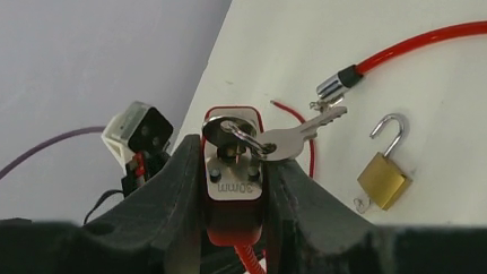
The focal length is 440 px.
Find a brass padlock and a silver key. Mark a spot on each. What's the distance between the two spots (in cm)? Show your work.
Brass padlock: pixel (383, 180), depth ≈ 44.6 cm
Silver key: pixel (290, 140), depth ≈ 12.9 cm
Offset in the image plane ≈ 15.3 cm
Depth offset = 44.6 − 12.9 = 31.7 cm
Distance = √(offset in the image plane² + depth offset²) = √(15.3² + 31.7²) = 35.2 cm
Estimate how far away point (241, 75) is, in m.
0.794
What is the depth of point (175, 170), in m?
0.107
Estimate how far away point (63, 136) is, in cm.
89.4
